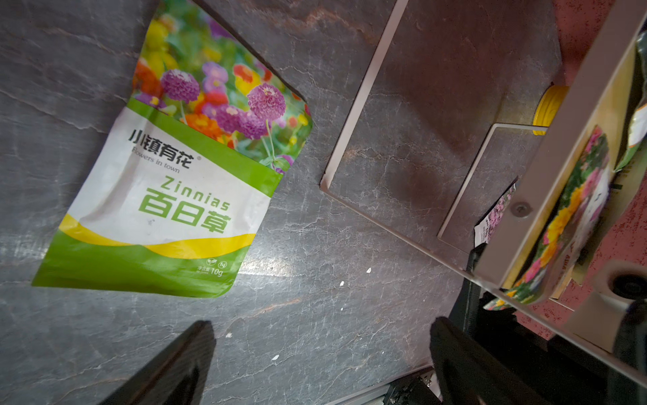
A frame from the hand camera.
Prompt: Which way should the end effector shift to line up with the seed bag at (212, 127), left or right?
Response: left

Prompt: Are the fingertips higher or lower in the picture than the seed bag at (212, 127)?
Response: lower

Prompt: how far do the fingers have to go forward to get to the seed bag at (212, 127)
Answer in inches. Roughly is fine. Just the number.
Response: 4

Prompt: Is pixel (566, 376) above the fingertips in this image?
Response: no

